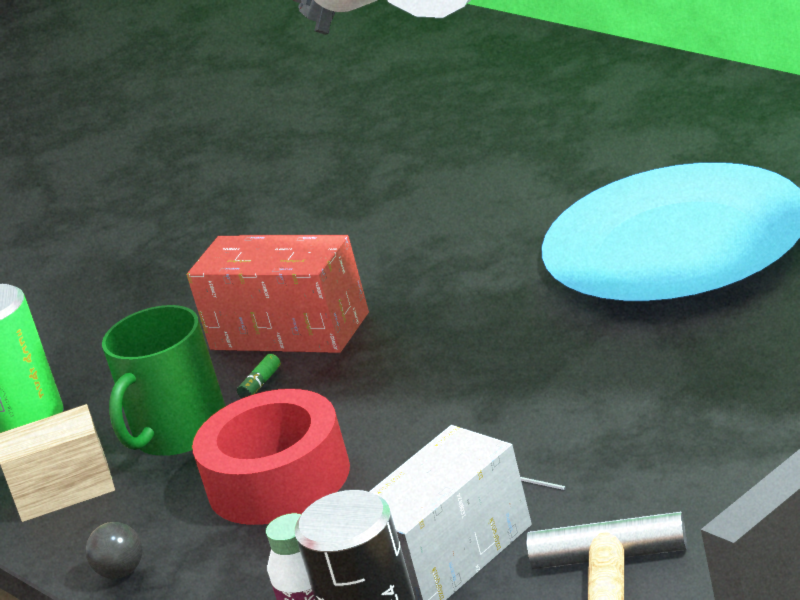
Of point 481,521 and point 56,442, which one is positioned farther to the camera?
point 56,442

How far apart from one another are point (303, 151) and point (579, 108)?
28.1cm

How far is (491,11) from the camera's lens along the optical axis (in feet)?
8.378

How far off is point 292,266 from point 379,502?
44.7 cm

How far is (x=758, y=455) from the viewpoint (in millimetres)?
1734

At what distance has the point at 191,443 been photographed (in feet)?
6.286

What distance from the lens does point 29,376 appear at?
6.453 ft

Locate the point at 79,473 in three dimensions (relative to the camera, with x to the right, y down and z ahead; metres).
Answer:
(-0.256, 0.139, 1.877)

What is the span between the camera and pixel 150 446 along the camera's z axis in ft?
6.304

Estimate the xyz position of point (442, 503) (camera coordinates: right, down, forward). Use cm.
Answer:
(3.0, 14.2, 164.4)

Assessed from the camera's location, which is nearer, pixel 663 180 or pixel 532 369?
pixel 532 369

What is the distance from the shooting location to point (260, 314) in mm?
2008

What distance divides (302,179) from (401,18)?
362mm

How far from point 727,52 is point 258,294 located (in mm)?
595

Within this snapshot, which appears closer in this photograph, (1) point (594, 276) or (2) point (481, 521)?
(2) point (481, 521)

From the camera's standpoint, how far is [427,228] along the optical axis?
84.91 inches

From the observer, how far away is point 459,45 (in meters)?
2.495
